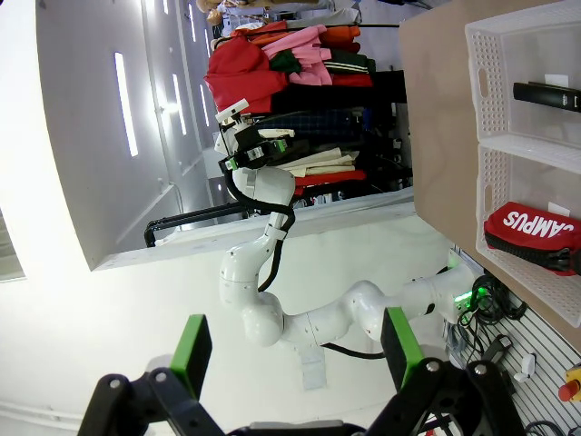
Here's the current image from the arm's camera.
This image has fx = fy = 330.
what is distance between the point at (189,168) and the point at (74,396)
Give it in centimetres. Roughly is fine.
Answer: 354
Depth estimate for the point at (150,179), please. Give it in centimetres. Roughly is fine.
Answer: 333
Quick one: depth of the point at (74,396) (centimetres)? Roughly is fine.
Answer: 225
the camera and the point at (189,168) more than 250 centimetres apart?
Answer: yep
